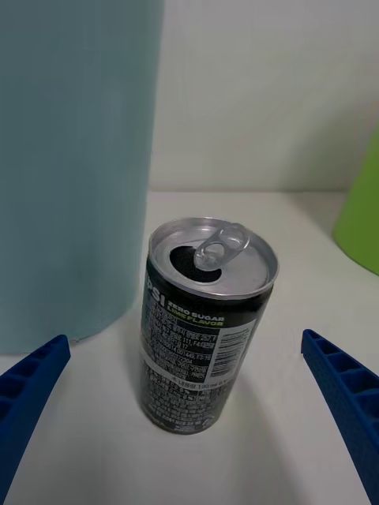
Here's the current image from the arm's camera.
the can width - 0.048 metres
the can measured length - 0.111 metres
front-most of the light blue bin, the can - The can
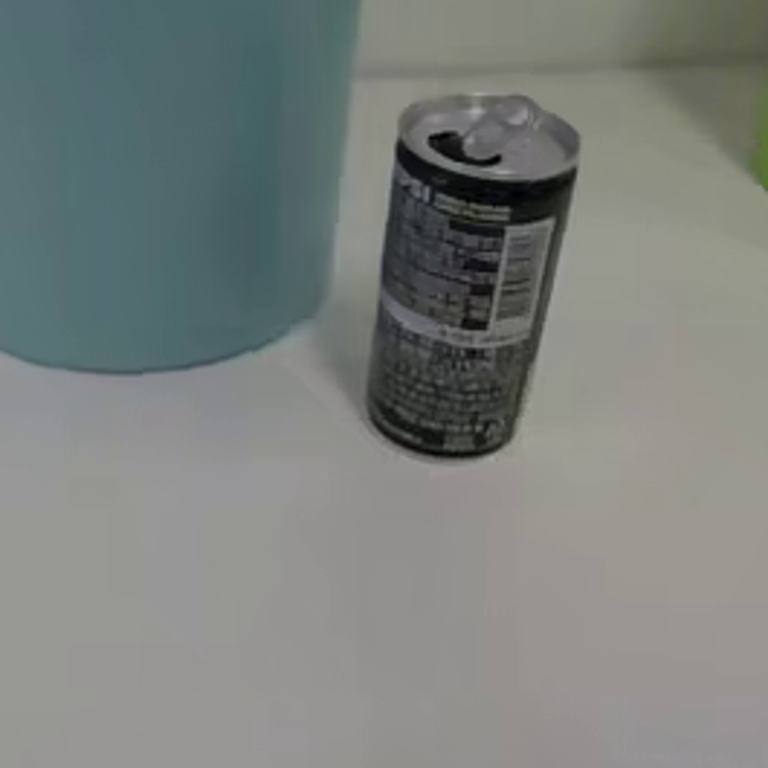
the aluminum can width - 0.050 metres
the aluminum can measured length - 0.110 metres
